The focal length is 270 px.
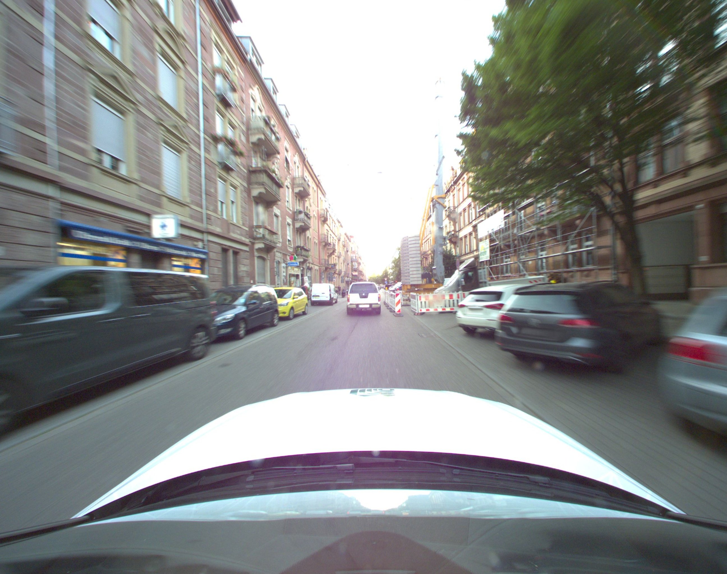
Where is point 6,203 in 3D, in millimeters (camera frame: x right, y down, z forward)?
(-7542, -1673, 5657)

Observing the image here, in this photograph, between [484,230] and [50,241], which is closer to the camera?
[50,241]

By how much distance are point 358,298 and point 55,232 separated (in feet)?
34.0

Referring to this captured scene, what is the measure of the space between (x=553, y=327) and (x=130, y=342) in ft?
21.6

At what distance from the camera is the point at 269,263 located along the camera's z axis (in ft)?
65.9

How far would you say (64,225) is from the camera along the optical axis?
6.76m

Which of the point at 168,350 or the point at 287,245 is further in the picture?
the point at 287,245

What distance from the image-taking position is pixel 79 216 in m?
7.25

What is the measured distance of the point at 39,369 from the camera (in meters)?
3.01

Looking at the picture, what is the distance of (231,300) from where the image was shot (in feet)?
32.2

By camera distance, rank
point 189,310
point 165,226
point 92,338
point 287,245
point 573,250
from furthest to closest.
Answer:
point 287,245 > point 573,250 > point 165,226 > point 189,310 > point 92,338

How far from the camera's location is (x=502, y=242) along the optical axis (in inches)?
929

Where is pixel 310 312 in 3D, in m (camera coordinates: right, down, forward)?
(-3.49, 1.61, 16.18)

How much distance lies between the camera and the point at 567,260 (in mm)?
17121

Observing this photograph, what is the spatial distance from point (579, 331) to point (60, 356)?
6936 millimetres

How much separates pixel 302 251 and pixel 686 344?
87.2ft

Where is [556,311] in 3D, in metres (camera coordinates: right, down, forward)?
(3.01, 0.42, 4.36)

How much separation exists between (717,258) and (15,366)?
698 inches

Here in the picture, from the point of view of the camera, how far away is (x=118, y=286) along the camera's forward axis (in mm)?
4097

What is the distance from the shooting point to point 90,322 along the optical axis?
11.7 feet

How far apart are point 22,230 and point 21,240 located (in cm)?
21

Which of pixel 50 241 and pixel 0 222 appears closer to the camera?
pixel 0 222

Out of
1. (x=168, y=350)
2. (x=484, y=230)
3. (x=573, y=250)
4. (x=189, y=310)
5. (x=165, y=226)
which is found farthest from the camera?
(x=484, y=230)
